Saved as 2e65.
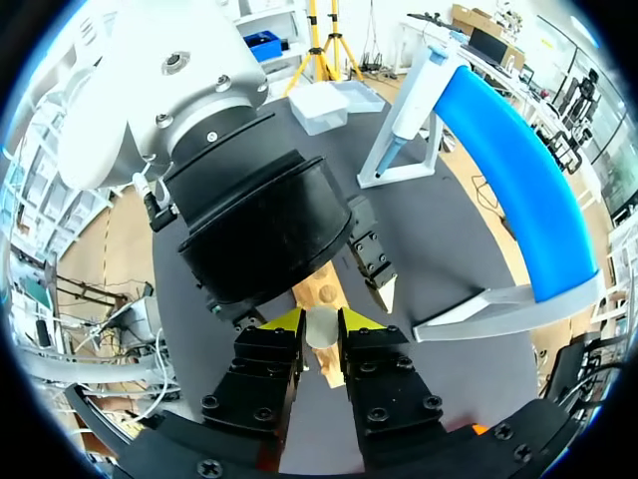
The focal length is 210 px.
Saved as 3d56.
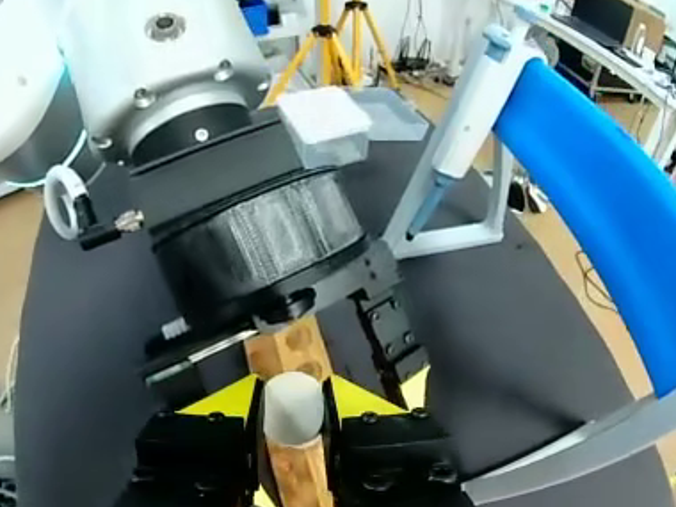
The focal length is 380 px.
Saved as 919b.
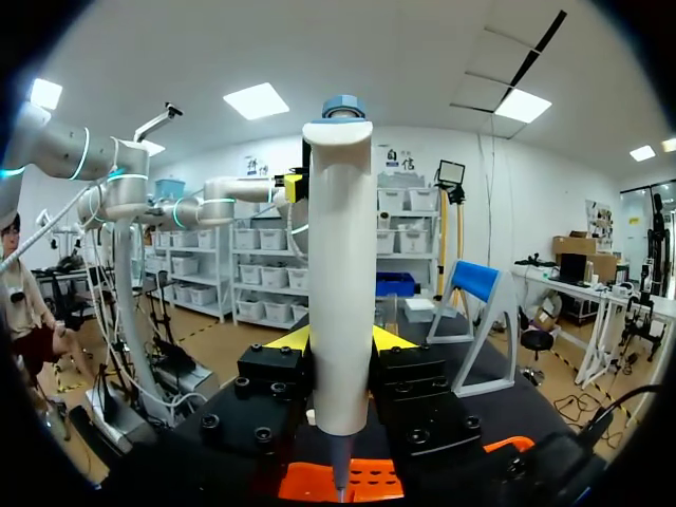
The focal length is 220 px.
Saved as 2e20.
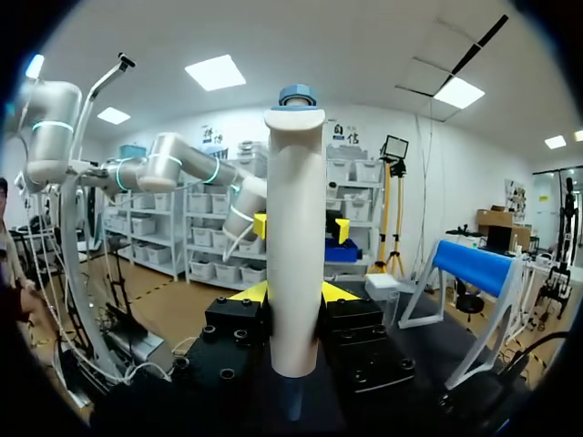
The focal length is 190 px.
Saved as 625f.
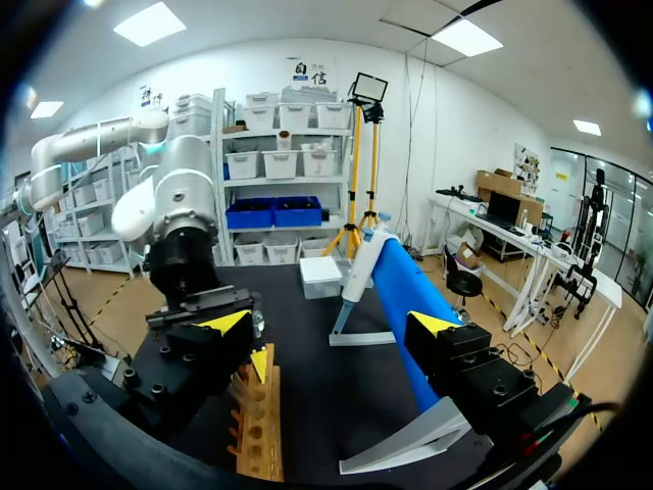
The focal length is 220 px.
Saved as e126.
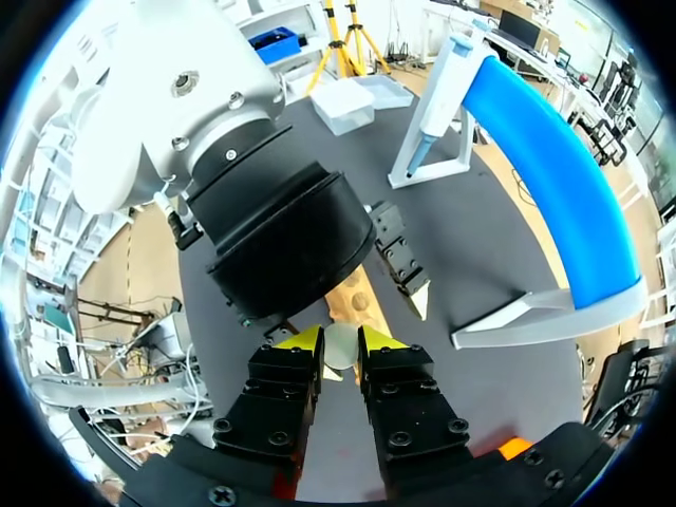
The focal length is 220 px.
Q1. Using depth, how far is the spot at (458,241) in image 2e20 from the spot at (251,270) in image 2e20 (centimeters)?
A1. around 247.8 centimetres

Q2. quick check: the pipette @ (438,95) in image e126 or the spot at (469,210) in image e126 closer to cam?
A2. the pipette @ (438,95) in image e126

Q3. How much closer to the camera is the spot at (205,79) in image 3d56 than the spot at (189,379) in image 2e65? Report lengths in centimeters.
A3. 12.9 centimetres

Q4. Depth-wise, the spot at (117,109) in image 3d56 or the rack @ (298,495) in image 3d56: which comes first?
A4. the spot at (117,109) in image 3d56

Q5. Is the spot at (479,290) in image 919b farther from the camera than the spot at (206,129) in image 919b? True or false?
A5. false

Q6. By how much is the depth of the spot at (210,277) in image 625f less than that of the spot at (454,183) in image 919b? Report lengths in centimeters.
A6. 169.7 centimetres

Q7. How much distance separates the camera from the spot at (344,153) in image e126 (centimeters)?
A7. around 42.1 centimetres

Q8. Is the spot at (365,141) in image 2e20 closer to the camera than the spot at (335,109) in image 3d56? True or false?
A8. false

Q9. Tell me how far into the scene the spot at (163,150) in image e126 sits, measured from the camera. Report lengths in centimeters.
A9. around 7.6 centimetres

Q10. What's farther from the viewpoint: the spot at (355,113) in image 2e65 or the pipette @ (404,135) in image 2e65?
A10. the spot at (355,113) in image 2e65

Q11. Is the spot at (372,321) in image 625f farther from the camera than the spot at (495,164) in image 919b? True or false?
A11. false

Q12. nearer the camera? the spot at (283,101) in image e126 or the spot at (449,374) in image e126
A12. the spot at (283,101) in image e126

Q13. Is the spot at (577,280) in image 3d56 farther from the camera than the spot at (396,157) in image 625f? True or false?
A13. false

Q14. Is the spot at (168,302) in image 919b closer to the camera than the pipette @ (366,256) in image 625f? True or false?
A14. false

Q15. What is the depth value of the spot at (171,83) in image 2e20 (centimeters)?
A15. around 172.5 centimetres

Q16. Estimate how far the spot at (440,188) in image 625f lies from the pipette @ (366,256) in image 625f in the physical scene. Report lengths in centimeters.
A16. around 279.2 centimetres

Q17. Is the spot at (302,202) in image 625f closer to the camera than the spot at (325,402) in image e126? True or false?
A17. false

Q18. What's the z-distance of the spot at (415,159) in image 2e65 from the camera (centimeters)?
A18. around 40.1 centimetres

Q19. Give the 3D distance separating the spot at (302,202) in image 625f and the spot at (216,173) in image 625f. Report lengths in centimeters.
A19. around 92.3 centimetres

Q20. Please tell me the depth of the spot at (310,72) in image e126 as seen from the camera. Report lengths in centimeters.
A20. around 149.3 centimetres

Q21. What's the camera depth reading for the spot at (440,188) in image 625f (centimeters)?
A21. around 258.8 centimetres

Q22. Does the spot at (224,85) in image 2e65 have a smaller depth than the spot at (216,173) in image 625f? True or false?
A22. true

